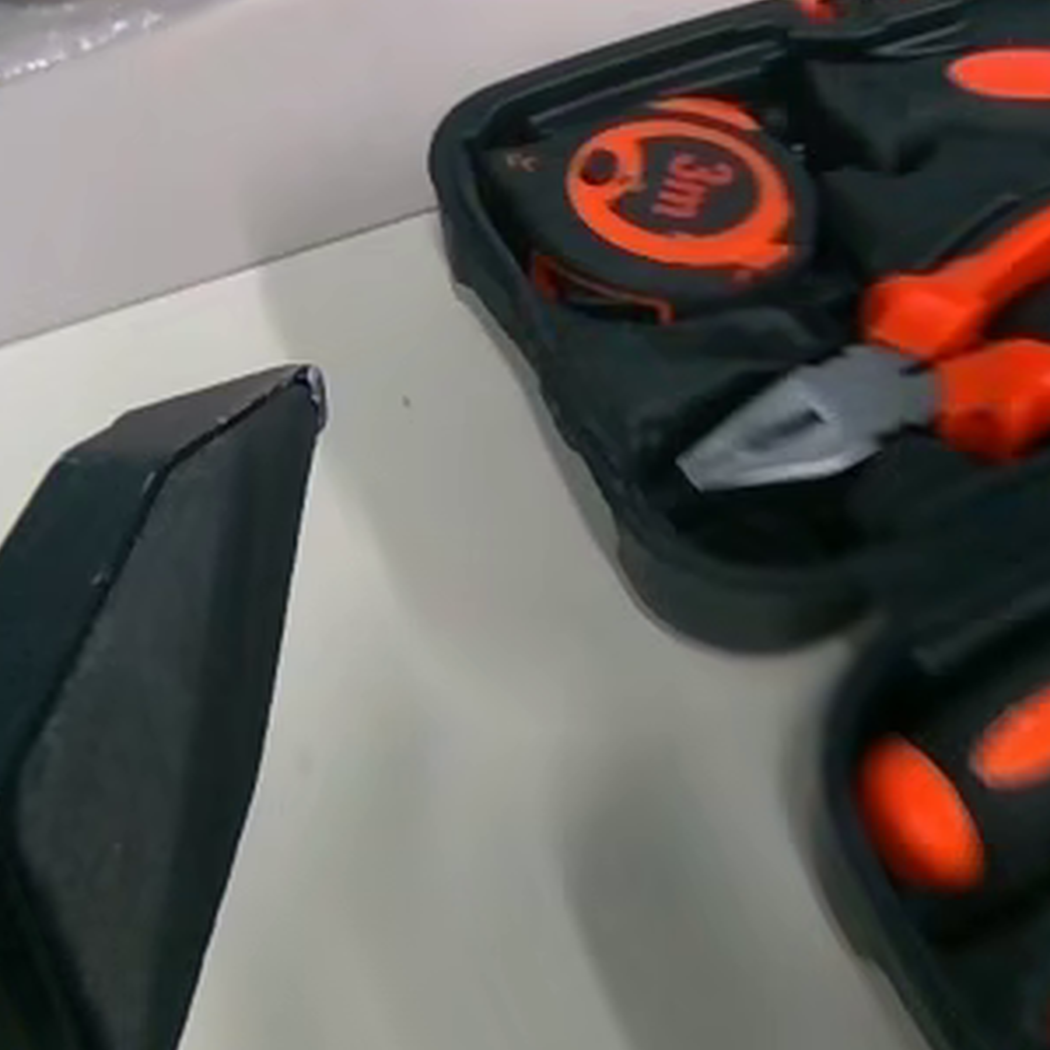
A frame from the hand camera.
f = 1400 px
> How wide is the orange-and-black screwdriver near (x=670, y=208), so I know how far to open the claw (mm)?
60 mm
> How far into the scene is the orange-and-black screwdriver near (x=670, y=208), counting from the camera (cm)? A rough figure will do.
28 cm
